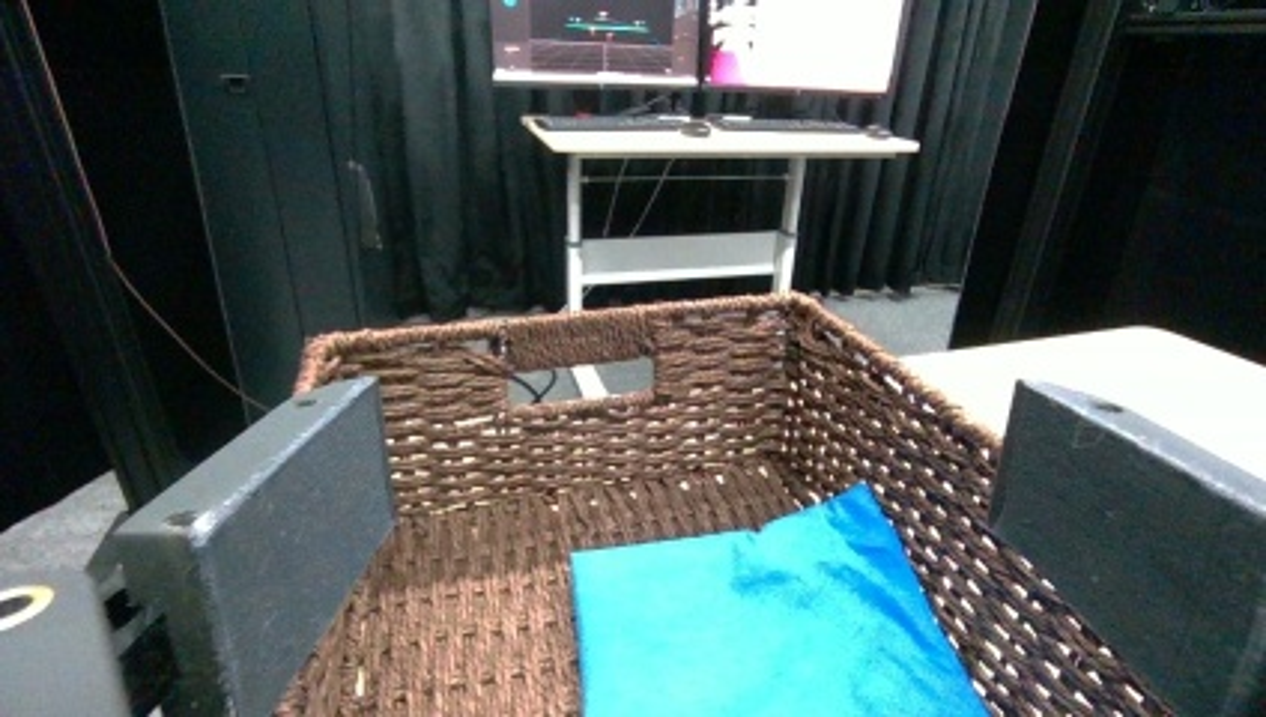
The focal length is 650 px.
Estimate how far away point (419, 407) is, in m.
0.33
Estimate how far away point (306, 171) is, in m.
1.33
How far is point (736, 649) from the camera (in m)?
0.28
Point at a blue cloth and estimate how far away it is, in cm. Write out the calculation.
Pixel: (762, 619)
Edges: (574, 600), (924, 600)
Apparent size = 924 − 574 = 350 px
True size ≈ 15.5 cm
Distance from the camera = focal length × true size ÷ apparent size = 650 × 15.5 ÷ 350 = 28.8 cm
